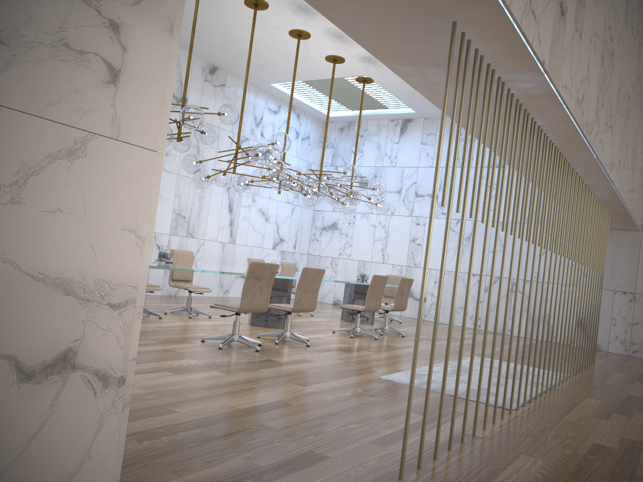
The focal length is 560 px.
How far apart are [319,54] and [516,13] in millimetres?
8051

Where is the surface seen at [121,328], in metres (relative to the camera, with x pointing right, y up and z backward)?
(-0.38, -0.17, -1.06)

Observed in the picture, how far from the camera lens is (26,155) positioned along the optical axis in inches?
34.9

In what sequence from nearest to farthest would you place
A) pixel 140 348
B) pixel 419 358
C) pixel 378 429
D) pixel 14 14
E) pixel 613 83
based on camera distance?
1. pixel 14 14
2. pixel 378 429
3. pixel 140 348
4. pixel 613 83
5. pixel 419 358

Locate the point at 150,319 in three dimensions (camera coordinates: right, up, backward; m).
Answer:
(-2.37, -1.08, -7.72)

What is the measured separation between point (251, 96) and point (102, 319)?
12612 millimetres

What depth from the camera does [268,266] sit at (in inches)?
248

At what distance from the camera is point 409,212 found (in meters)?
14.0

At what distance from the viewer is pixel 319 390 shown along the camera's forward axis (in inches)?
185

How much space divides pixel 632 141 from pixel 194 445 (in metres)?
7.95

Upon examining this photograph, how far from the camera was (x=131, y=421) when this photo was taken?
330 cm

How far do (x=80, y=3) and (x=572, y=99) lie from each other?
14.1 ft

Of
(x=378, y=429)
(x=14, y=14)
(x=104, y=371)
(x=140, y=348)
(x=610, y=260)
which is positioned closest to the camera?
(x=14, y=14)

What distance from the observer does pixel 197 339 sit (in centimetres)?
654

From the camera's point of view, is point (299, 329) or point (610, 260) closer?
point (299, 329)

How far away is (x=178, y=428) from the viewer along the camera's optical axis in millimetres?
3268

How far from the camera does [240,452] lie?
9.87 feet

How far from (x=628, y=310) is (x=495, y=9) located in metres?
10.1

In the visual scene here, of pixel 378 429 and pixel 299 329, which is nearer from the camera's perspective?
pixel 378 429

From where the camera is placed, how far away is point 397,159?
14300 millimetres

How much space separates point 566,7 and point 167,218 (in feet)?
29.2

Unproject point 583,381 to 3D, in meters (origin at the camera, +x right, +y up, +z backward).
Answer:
(3.30, -1.77, -7.03)

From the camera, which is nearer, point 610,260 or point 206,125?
point 206,125
